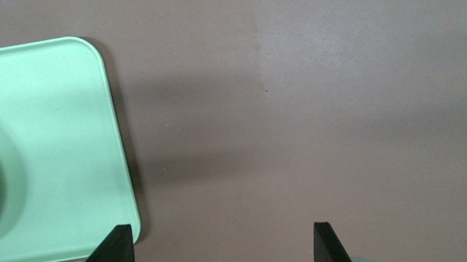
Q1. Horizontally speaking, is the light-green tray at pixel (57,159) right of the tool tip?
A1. No.

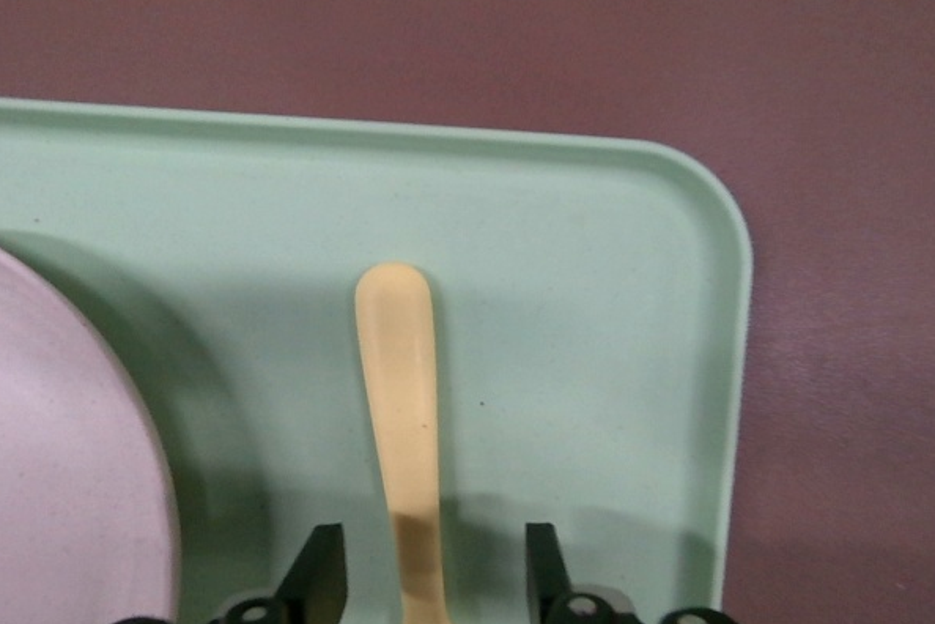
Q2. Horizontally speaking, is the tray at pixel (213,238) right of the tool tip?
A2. No.

